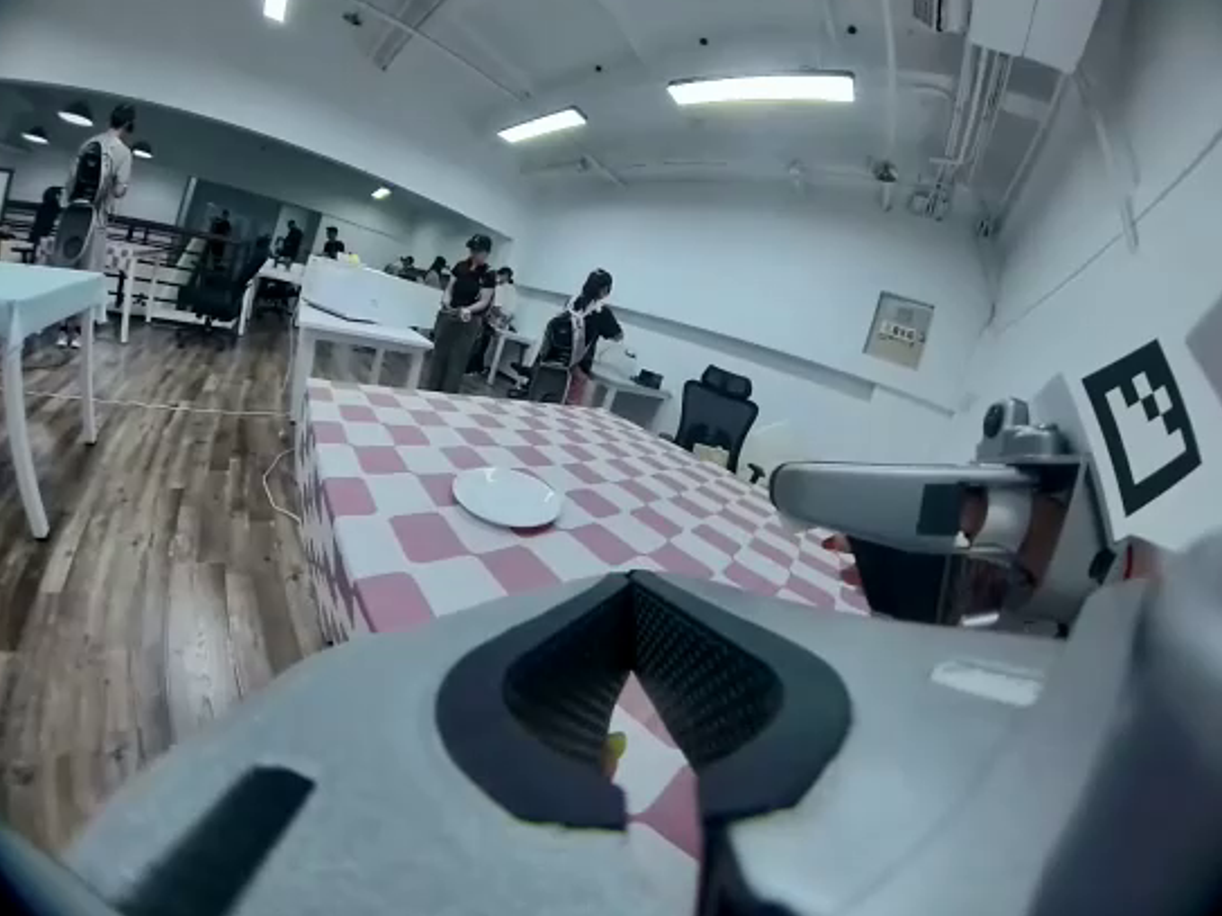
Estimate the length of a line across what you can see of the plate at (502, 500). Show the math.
Physical span ~ 15.2 cm
Opposite edges: (452, 484), (559, 511)
Apparent span = sqrt((559 - 452)**2 + (511 - 484)**2) = 110 px
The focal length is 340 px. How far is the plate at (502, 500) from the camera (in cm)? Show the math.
Depth = focal length * physical span / apparent span = 340 * 15.2 / 110 = 47.0 cm
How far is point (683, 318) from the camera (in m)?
3.352
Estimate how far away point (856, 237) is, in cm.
242.8
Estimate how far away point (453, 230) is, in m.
4.875
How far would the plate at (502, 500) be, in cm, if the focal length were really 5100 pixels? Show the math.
Depth = focal length * physical span / apparent span = 5100 * 15.2 / 110 = 704.7 cm
